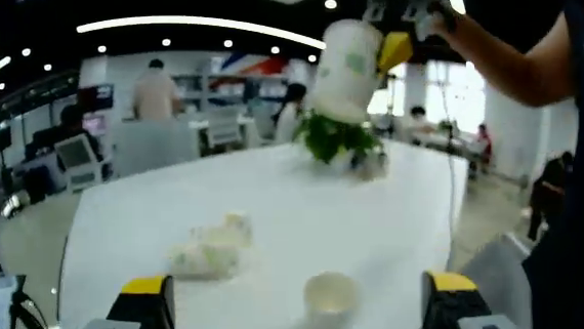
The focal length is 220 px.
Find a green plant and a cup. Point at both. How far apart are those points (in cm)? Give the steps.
Green plant: at (327, 136), depth ~ 85.2 cm
Cup: at (329, 292), depth ~ 26.6 cm
Offset in the image plane ~ 34.5 cm
Depth offset = 85.2 - 26.6 = 58.6 cm
Straight-line distance = sqrt(offset in the image plane**2 + depth offset**2) = sqrt(34.5**2 + 58.6**2) = 68.0 cm
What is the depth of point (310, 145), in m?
0.95
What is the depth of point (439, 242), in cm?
47.4
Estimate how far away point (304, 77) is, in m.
6.58
